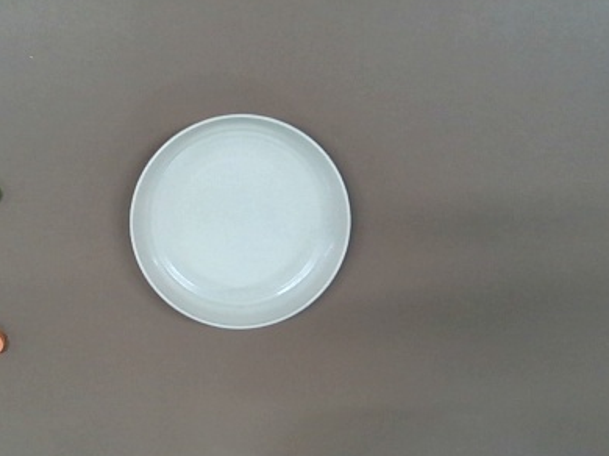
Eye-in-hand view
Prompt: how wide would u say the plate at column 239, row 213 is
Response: 198 millimeters

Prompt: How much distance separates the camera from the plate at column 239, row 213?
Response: 560 millimeters

